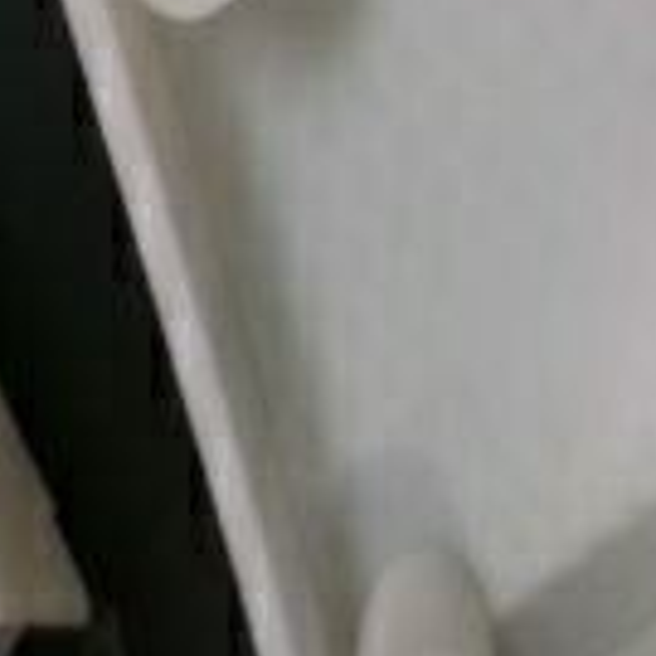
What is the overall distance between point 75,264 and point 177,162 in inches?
1.05

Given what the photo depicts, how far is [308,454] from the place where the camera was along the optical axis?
176 millimetres

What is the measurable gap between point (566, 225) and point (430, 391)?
3.6cm

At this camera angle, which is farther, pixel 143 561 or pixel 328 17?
pixel 143 561

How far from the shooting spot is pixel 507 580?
0.181 m

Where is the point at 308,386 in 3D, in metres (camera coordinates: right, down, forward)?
(-0.004, 0.007, 0.172)

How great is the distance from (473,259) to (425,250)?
11 mm

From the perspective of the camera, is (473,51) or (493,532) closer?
(473,51)

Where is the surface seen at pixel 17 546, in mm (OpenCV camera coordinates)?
(-64, 25, 167)

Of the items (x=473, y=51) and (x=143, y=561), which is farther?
(x=143, y=561)

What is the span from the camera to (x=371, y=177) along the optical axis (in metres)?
0.163

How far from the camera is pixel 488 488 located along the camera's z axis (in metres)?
0.176

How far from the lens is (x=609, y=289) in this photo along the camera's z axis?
166 millimetres

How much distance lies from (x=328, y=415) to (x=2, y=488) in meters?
0.068

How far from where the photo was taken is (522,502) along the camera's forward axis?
0.580 feet

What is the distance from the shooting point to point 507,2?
0.512 ft

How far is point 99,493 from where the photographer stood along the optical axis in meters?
0.176

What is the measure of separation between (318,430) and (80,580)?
57 millimetres

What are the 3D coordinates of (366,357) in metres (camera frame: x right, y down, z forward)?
(0.009, 0.004, 0.171)

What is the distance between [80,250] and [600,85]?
0.367 feet

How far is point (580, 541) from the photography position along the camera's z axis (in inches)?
7.02
